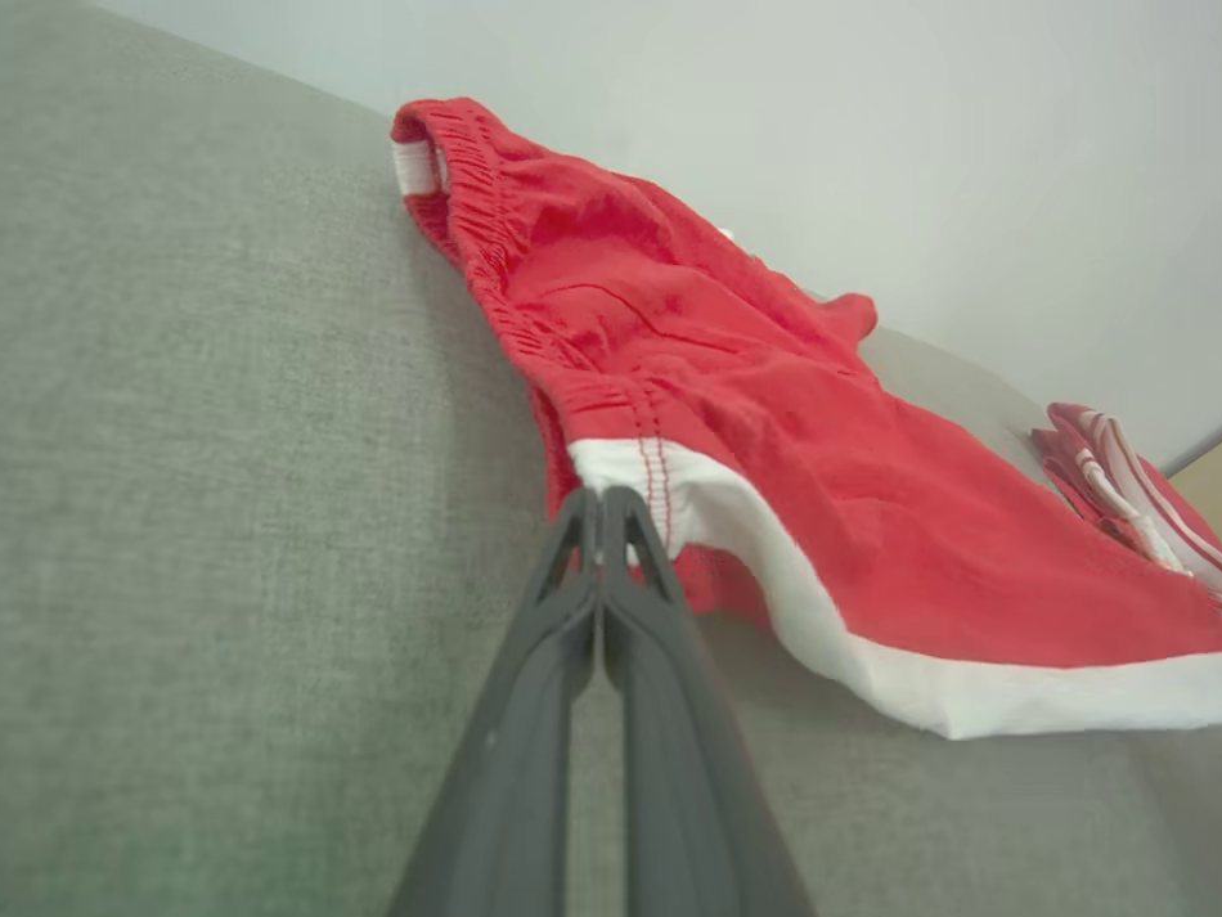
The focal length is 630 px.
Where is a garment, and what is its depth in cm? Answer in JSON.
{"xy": [850, 522], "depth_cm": 20.4}
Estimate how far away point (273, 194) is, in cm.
19.8
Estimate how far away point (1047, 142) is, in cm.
58.7
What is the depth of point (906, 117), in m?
0.547
